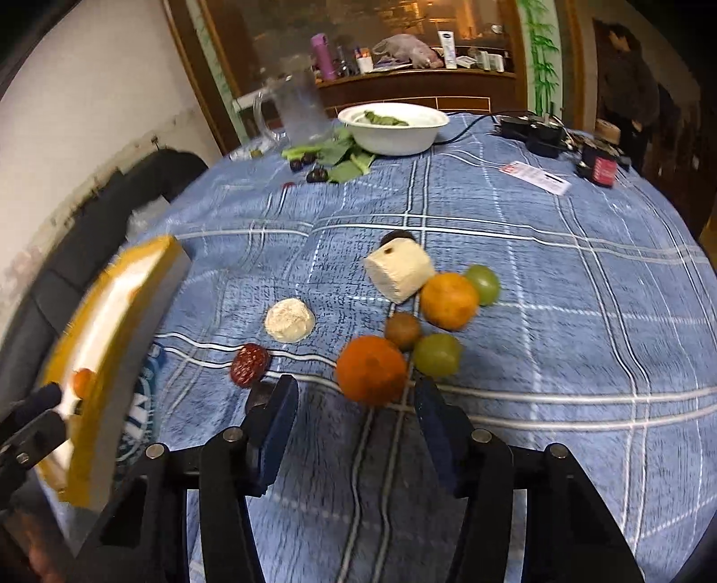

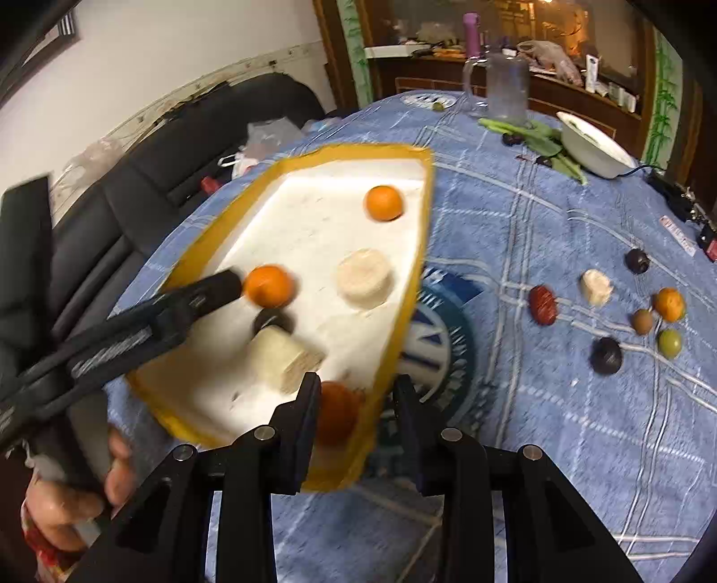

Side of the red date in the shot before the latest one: left.
